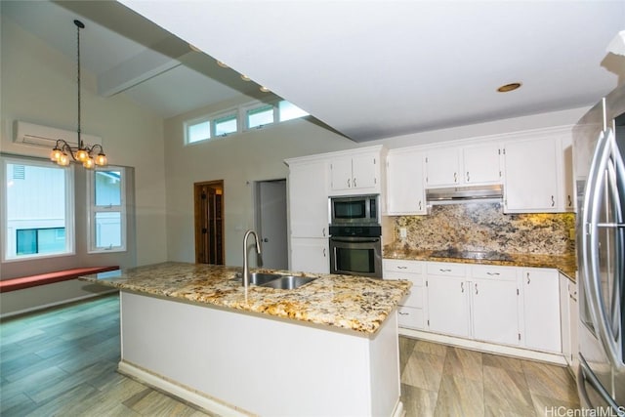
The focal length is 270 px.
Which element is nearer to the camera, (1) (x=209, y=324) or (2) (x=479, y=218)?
(1) (x=209, y=324)

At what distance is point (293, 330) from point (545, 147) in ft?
10.1

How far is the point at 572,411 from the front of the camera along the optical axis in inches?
75.9

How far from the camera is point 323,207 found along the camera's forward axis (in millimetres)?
3666

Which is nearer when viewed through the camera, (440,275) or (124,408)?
(124,408)

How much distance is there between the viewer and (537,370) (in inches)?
94.7

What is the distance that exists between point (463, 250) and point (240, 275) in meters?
2.72

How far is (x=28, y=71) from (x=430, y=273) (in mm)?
6624

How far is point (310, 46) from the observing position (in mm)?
1677

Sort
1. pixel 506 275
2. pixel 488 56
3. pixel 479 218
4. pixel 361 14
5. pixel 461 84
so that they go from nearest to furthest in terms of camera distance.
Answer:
1. pixel 361 14
2. pixel 488 56
3. pixel 461 84
4. pixel 506 275
5. pixel 479 218

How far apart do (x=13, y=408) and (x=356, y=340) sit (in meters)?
2.82

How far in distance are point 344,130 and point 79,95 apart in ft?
15.8

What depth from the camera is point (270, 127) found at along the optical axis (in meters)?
4.81

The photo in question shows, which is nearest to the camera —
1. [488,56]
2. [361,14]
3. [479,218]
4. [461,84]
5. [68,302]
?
[361,14]

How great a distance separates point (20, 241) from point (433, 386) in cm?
626

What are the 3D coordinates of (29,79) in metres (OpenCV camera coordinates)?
(-4.50, -2.05, 4.33)

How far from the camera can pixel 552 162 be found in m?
2.77

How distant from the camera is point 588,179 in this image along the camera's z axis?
1.32 m

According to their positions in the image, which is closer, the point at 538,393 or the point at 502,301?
the point at 538,393

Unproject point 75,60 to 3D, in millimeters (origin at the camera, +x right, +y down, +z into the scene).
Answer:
(-4170, -2613, 4785)

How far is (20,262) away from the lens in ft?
14.5

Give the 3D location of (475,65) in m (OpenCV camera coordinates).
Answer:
(1.16, -1.02, 1.95)

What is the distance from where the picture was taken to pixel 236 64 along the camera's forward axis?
1881 mm
